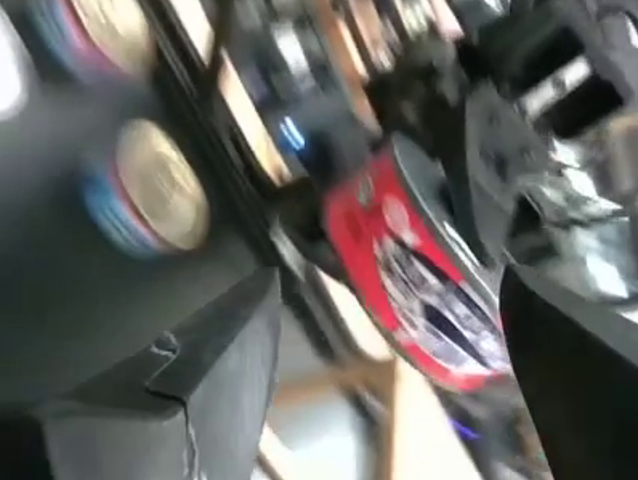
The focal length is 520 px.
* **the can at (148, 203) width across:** 0.09 metres
